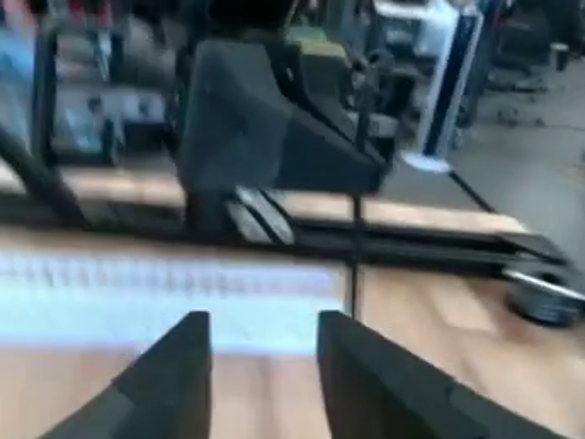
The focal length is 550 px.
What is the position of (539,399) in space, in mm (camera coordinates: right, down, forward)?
(186, 137, 443)

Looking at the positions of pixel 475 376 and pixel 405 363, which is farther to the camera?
pixel 475 376

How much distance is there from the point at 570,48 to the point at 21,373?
4.277 m

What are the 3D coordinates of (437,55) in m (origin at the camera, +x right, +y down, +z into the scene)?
(0.692, -0.797, 2.869)

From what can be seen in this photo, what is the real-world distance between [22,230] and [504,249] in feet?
1.720

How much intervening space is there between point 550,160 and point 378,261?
12.515 feet

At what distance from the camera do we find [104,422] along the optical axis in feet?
0.199

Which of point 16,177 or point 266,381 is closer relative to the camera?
point 266,381

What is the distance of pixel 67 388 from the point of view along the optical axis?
1.163ft

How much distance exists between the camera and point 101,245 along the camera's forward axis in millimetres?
543

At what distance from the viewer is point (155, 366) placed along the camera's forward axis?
0.252 ft

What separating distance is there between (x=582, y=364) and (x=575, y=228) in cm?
266.0

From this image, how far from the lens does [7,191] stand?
0.566 meters

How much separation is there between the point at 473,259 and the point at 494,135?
3.872 m

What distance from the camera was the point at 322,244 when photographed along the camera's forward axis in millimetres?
592

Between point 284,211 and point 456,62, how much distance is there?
8.133ft

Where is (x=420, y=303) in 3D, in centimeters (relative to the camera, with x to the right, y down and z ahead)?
(12.1, 8.1, 55.0)

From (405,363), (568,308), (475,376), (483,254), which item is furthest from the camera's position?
(483,254)

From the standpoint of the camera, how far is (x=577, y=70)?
14.023ft

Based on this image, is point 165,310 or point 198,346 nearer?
point 198,346

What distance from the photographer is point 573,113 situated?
163.88 inches

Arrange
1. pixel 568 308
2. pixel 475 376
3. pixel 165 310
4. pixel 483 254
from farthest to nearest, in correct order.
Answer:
pixel 483 254, pixel 568 308, pixel 475 376, pixel 165 310

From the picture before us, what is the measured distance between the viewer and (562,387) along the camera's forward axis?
0.462 meters
